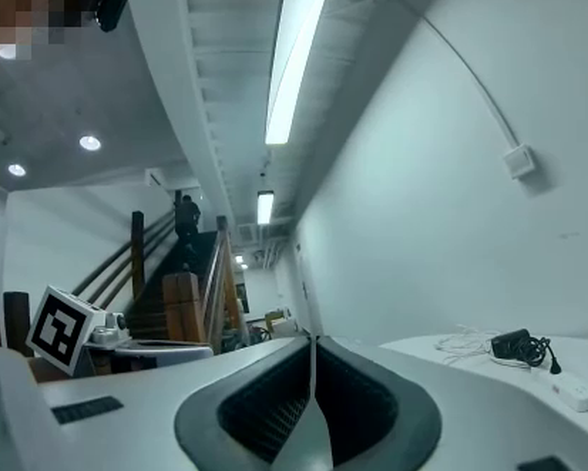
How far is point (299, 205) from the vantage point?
351.3 cm

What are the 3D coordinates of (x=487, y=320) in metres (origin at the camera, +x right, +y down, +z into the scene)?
(0.770, 0.352, 0.639)

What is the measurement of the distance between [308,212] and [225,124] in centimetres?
164.3

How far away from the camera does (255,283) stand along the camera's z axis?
17.349 feet

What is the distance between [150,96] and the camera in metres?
1.965

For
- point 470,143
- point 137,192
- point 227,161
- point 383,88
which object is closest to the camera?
point 470,143

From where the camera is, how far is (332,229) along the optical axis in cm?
223.5

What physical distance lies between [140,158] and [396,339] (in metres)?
3.980

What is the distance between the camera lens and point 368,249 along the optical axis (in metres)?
1.568

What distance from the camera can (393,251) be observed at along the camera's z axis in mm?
1258

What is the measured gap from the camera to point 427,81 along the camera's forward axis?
0.758 metres

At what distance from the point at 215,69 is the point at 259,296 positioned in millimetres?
4744

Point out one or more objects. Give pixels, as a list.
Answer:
- power adapter [514, 346]

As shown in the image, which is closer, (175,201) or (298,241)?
(298,241)

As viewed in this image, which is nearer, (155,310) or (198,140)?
(198,140)

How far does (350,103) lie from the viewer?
4.795 feet

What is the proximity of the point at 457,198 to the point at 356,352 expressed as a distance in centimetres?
95.9

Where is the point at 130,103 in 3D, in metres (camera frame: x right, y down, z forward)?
(-1.937, -1.517, 1.960)
